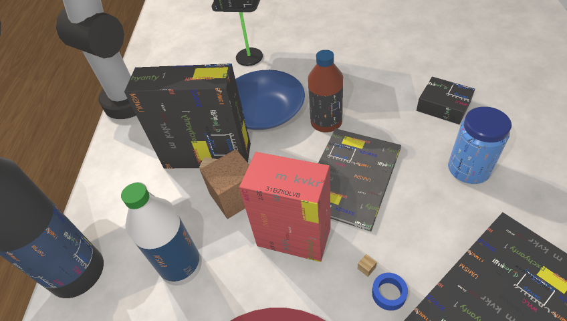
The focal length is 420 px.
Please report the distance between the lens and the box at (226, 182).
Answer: 655 mm
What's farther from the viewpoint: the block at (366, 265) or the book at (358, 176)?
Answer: The book
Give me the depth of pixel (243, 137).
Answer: 731 mm
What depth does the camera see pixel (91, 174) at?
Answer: 789 mm
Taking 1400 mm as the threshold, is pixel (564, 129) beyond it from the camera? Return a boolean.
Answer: False
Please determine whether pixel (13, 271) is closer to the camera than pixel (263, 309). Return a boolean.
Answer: False
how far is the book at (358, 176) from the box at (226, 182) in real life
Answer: 227 mm
